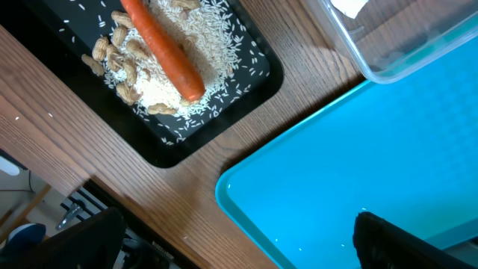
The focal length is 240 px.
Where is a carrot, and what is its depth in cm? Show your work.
Location: (184, 78)
Edge pixels: (154, 54), (173, 39)
Size in the image = √((173 − 154)² + (54 − 39)²) = 24 px
True size ≈ 2.4 cm
Distance = focal length × true size / size in the image = 240 × 2.4 / 24 = 24.0 cm
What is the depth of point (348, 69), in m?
0.274
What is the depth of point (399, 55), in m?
0.262
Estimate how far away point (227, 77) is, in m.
0.277
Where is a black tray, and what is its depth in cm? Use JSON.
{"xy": [30, 19], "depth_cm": 24.7}
